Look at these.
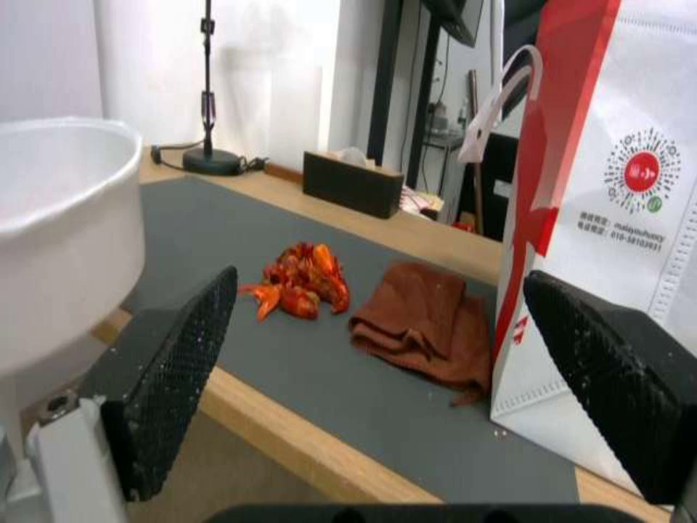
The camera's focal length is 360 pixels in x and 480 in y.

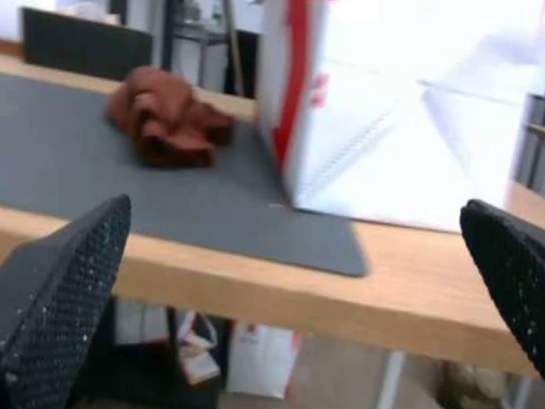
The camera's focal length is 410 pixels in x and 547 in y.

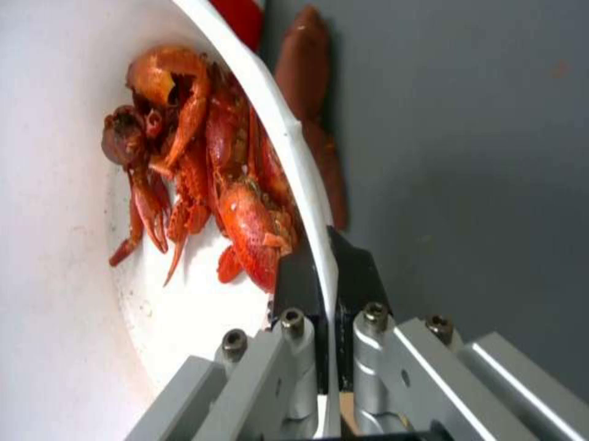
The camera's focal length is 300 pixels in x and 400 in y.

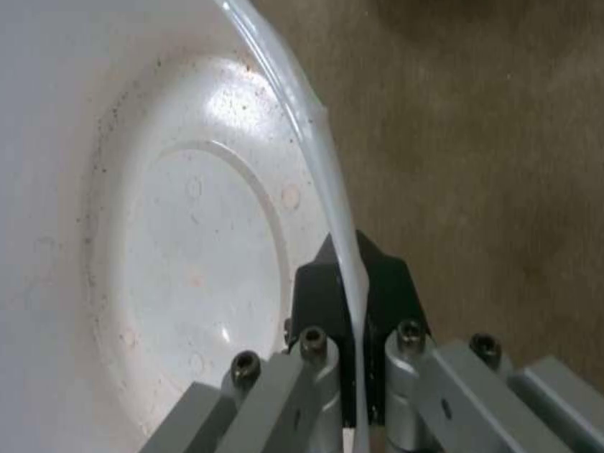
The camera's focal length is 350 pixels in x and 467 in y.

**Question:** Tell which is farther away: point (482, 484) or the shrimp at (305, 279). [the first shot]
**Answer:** The shrimp at (305, 279)

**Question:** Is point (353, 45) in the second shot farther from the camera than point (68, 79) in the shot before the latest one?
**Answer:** Yes

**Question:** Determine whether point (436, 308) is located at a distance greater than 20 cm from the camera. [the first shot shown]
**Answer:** Yes

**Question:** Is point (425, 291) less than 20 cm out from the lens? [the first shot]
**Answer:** No

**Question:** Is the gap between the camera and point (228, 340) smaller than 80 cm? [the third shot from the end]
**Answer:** No

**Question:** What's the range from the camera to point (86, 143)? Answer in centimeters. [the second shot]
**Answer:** 39 cm

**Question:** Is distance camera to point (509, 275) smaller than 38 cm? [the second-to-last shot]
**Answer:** Yes

